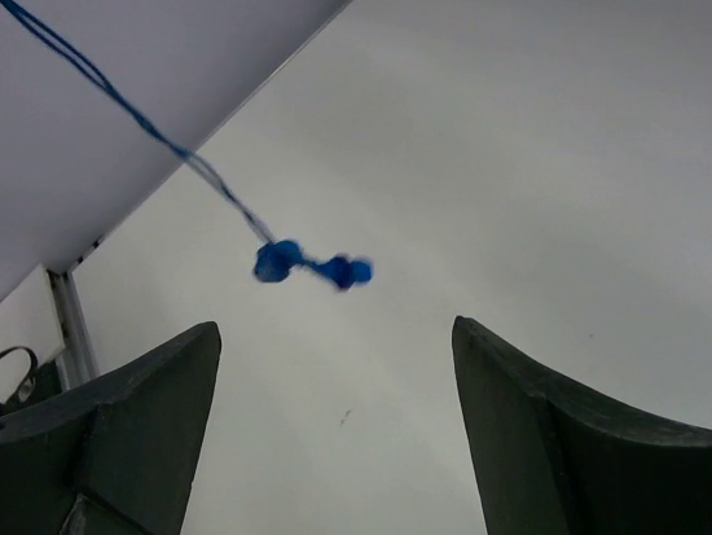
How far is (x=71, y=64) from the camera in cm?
58.5

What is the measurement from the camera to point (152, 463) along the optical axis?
3.91 inches

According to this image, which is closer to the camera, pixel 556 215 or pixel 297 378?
pixel 556 215

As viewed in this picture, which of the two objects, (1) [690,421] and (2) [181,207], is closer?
(1) [690,421]

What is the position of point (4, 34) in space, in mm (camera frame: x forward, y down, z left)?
(540, -250, 377)

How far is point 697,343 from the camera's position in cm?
28.5

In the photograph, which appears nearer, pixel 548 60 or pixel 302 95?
pixel 548 60

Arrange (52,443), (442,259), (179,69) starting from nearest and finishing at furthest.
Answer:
(52,443)
(442,259)
(179,69)

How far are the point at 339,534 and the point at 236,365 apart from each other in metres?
0.17

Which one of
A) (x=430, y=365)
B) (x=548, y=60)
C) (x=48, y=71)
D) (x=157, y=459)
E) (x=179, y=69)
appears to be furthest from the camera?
(x=179, y=69)

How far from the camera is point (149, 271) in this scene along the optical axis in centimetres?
57.2

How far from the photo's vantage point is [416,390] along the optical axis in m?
0.35

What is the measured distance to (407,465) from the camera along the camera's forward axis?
32.8 centimetres

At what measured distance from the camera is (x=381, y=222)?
442mm

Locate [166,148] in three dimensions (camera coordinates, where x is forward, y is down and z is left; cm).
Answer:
(69.2, -16.2, 25.8)

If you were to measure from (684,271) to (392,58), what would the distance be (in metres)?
0.37

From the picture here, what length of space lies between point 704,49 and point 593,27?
0.09 metres

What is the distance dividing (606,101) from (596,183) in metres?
0.08

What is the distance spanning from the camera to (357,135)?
0.52 m

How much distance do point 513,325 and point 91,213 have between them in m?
0.59

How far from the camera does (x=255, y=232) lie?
0.52 m

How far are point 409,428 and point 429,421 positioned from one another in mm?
14

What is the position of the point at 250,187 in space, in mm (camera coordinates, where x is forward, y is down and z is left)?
(558, -88, 115)
